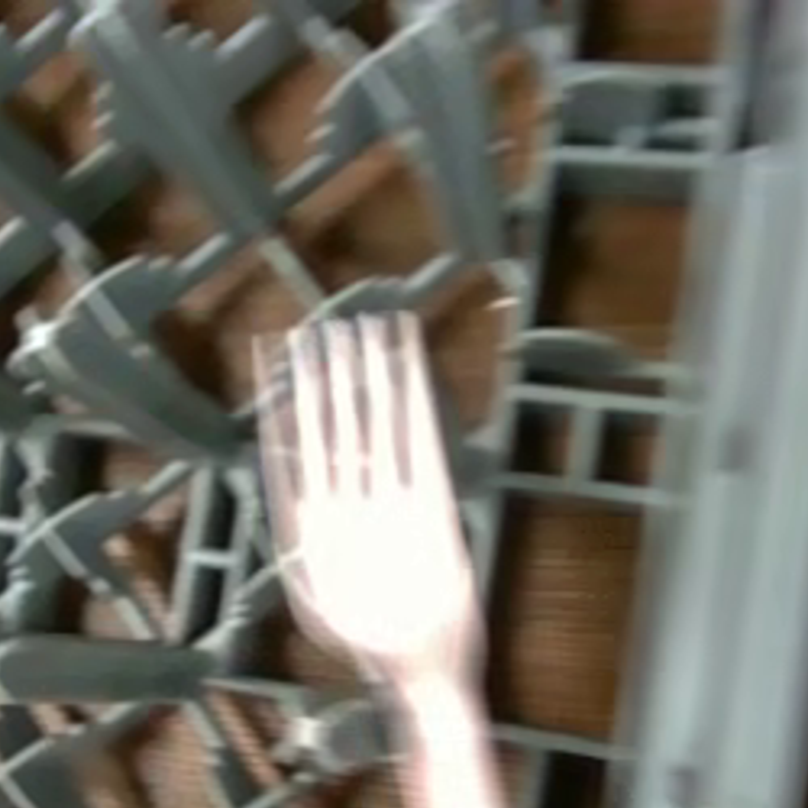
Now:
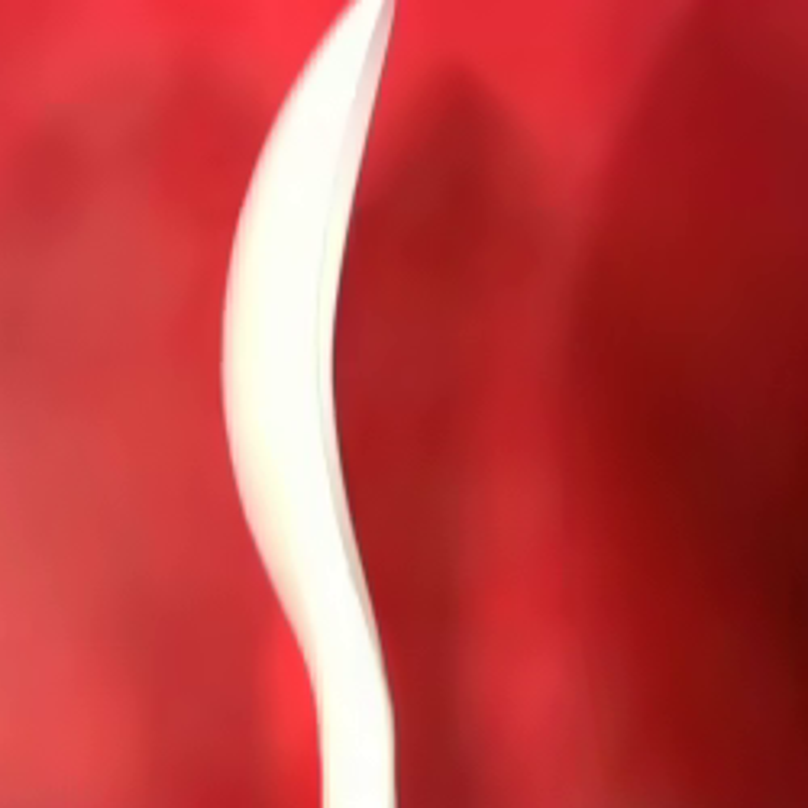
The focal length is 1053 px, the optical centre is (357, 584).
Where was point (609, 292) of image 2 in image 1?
out of view
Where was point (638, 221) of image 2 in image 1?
out of view
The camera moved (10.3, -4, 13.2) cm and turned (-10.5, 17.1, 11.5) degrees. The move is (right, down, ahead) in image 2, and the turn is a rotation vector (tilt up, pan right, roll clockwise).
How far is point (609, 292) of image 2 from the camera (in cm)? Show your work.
Match in image 1: out of view, so can't triangulate
Estimated depth ≈ 10.3 cm
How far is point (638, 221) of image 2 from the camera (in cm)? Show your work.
Match in image 1: out of view, so can't triangulate
Estimated depth ≈ 10.2 cm
